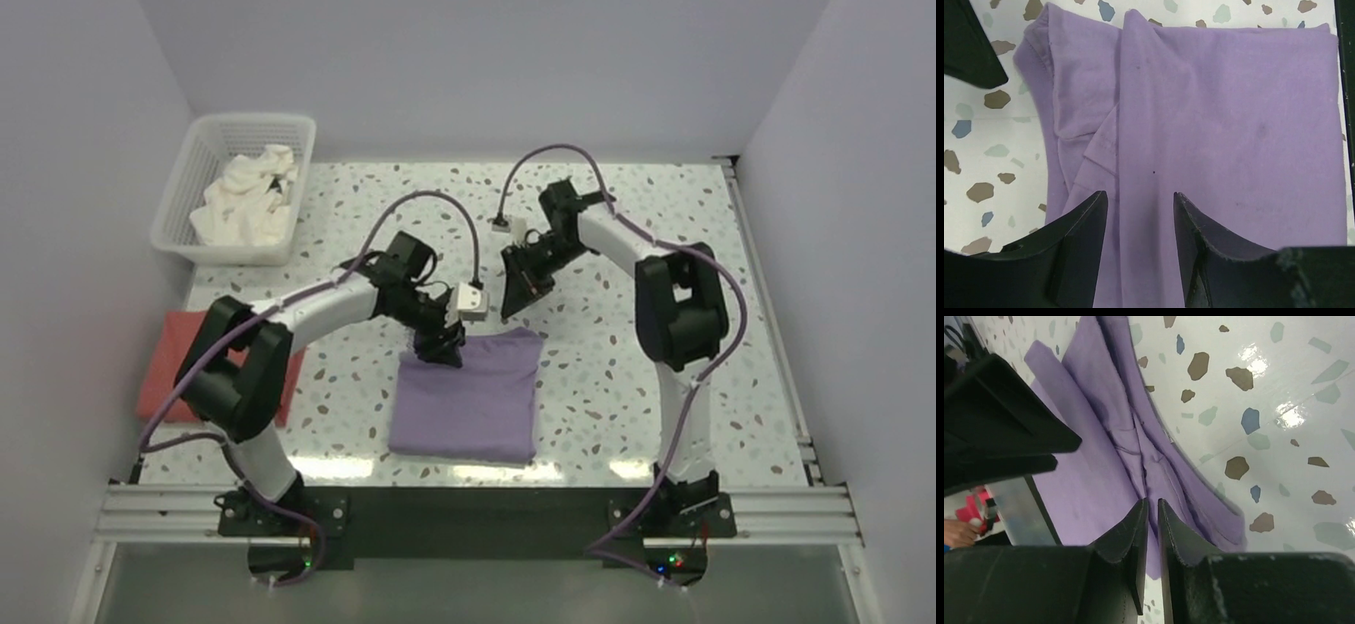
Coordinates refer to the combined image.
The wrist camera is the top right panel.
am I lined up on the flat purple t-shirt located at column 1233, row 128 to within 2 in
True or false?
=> false
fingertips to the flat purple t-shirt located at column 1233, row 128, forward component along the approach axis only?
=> About 6 cm along the axis.
